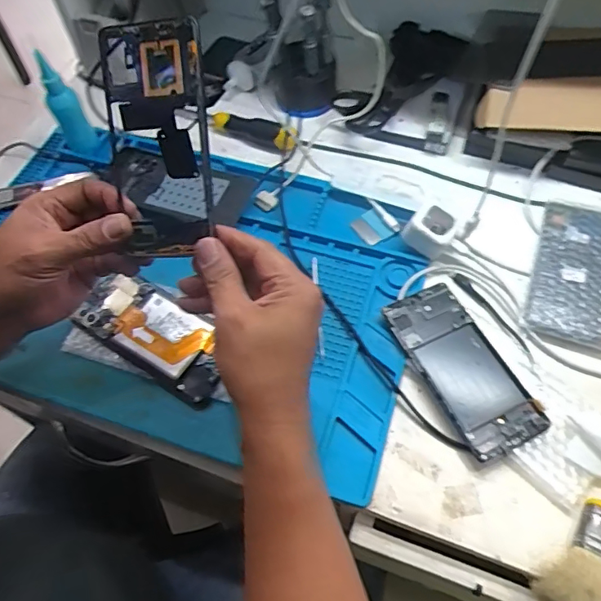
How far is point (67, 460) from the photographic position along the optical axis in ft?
2.17

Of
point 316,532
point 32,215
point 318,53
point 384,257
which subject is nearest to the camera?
point 316,532

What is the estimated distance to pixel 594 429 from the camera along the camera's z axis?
0.42 meters

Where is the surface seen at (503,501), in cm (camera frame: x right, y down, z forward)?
(16.2, 16.0, 41.1)

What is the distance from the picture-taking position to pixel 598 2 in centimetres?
58.3

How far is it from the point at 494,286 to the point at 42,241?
40.9 centimetres

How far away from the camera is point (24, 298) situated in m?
0.40

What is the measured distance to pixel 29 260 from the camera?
0.38 meters

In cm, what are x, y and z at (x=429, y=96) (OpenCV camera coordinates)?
(16.6, -26.3, 66.6)

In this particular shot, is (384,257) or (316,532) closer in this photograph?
(316,532)

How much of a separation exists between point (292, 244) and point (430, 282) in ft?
0.49

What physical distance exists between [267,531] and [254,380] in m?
0.10

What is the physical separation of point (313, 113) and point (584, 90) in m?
0.30

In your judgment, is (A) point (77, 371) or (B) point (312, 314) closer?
(B) point (312, 314)

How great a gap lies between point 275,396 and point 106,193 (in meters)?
0.21

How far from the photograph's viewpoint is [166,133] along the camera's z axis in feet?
1.27

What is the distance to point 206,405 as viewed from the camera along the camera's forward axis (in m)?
0.46

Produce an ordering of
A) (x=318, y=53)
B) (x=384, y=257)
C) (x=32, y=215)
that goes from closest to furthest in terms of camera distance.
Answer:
(x=32, y=215)
(x=384, y=257)
(x=318, y=53)

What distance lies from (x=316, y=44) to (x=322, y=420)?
421 millimetres

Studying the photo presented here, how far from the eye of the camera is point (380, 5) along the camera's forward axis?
635 mm

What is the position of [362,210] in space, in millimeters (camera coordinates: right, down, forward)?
(69, -99, 568)

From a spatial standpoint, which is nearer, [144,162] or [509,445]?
[509,445]

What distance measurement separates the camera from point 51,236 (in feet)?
1.28
